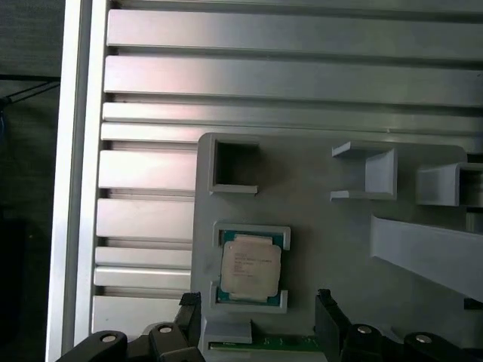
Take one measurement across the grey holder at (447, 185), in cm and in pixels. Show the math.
Real span ≈ 2.8 cm
Edge pixels: (449, 164), (449, 205)
Span in the image = 205 − 164 = 41 px
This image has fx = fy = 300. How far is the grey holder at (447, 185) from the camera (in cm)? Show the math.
Distance = focal length × real span ÷ span in the image = 300 × 2.8 ÷ 41 = 20.5 cm
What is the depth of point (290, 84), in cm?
24.8
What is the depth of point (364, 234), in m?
0.237
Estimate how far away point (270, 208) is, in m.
0.237
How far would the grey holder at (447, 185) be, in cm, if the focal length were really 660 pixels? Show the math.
Distance = focal length × real span ÷ span in the image = 660 × 2.8 ÷ 41 = 45.1 cm
